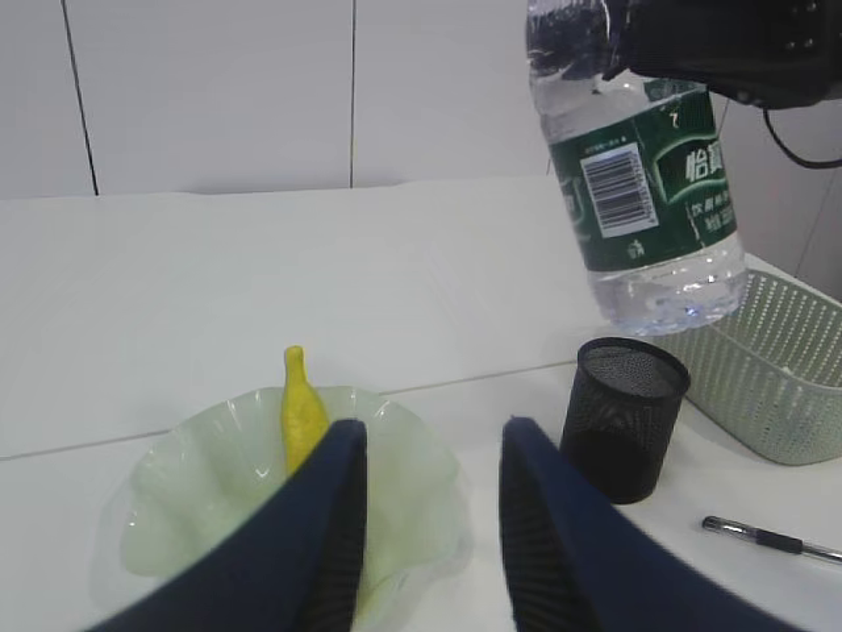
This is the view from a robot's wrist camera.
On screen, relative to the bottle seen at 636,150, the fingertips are lower.
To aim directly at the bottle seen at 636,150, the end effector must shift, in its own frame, up.
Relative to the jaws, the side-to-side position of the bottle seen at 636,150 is 0.076 m right.
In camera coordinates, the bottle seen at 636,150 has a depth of 0.241 m.
